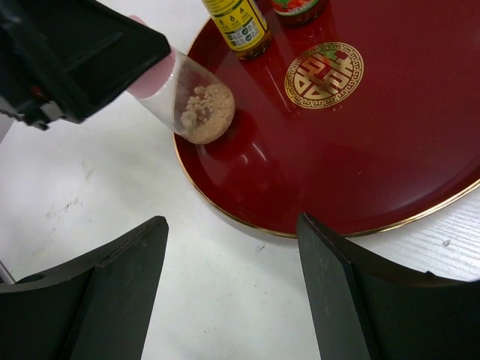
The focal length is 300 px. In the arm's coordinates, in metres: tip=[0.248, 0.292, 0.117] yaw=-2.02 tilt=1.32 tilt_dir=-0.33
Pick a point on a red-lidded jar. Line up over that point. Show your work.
Red-lidded jar: at (295, 13)
Where the gripper would land: (292, 253)
Gap right in the picture: about 0.034 m
Gap up in the picture: about 0.216 m
Picture right, in the arm's axes = (cos(yaw), sin(yaw)) = (cos(-2.02), sin(-2.02)) = (-0.434, -0.901)
Picture up, in the arm's axes = (-sin(yaw), cos(yaw)) = (0.901, -0.434)
Move = gap right * picture right + gap up * picture up = 0.034 * (-0.434, -0.901) + 0.216 * (0.901, -0.434) = (0.180, -0.124) m
Target = tip + move = (0.248, 0.292) + (0.180, -0.124) = (0.428, 0.168) m
Distance to move = sqrt(0.180^2 + (-0.124)^2) = 0.219 m
Lined up to begin with (within 0.02 m)? 0.219 >= 0.02, so no
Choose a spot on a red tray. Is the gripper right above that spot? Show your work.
Red tray: at (370, 150)
Where the gripper would land: (292, 253)
Gap right in the picture: about 0.071 m
Gap up in the picture: about 0.070 m
Picture right, in the arm's axes = (cos(yaw), sin(yaw)) = (cos(-2.02), sin(-2.02)) = (-0.434, -0.901)
Picture up, in the arm's axes = (-sin(yaw), cos(yaw)) = (0.901, -0.434)
Move = gap right * picture right + gap up * picture up = 0.071 * (-0.434, -0.901) + 0.070 * (0.901, -0.434) = (0.032, -0.094) m
Target = tip + move = (0.248, 0.292) + (0.032, -0.094) = (0.280, 0.198) m
Distance to move = sqrt(0.032^2 + (-0.094)^2) = 0.099 m
Lined up (within 0.02 m)? 0.099 >= 0.02, so no
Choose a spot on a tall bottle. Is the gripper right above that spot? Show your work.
Tall bottle: at (242, 25)
Where the gripper would land: (292, 253)
Gap right in the picture: about -0.011 m
Gap up in the picture: about 0.198 m
Picture right, in the arm's axes = (cos(yaw), sin(yaw)) = (cos(-2.02), sin(-2.02)) = (-0.434, -0.901)
Picture up, in the arm's axes = (-sin(yaw), cos(yaw)) = (0.901, -0.434)
Move = gap right * picture right + gap up * picture up = -0.011 * (-0.434, -0.901) + 0.198 * (0.901, -0.434) = (0.183, -0.076) m
Target = tip + move = (0.248, 0.292) + (0.183, -0.076) = (0.431, 0.216) m
Distance to move = sqrt(0.183^2 + (-0.076)^2) = 0.198 m
Lined up (within 0.02 m)? 0.198 >= 0.02, so no
